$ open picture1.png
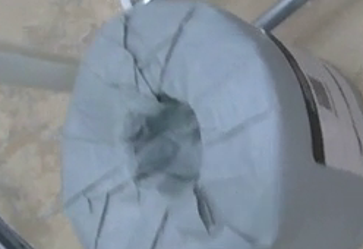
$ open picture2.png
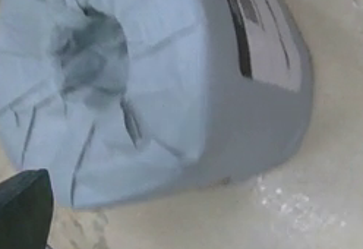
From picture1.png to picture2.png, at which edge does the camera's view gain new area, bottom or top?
bottom
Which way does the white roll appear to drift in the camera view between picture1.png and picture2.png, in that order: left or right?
left
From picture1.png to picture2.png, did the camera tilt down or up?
down
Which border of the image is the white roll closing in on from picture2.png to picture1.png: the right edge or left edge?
right edge
